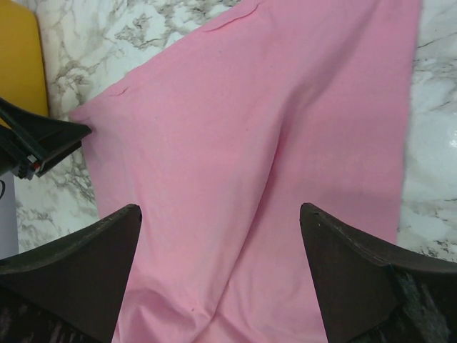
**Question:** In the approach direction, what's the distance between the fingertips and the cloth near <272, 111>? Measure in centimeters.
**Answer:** 13 centimeters

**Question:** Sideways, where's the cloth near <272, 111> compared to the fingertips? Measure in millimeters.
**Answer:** 47 millimeters to the right

